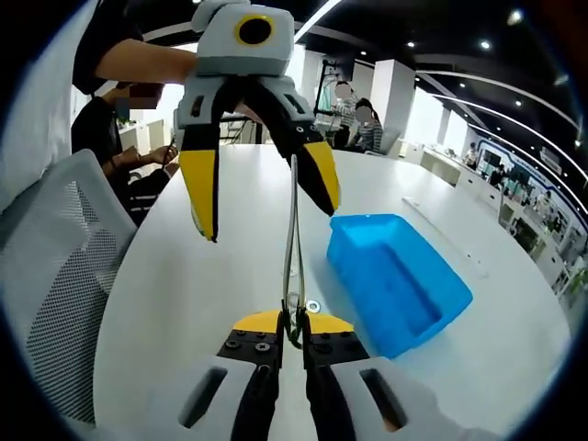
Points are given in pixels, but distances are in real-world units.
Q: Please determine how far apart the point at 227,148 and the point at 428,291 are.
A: 71.0 cm.
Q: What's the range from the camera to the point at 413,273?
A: 22.2 cm.
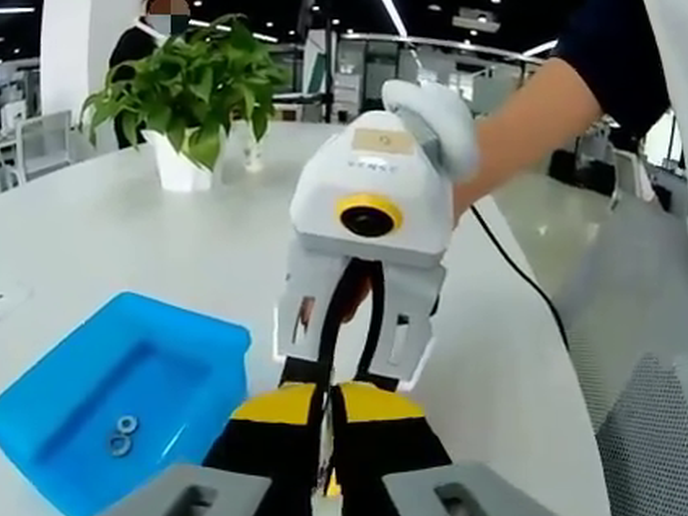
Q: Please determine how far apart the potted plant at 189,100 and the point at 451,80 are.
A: 554.4 cm.
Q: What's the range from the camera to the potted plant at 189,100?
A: 47.6 cm.
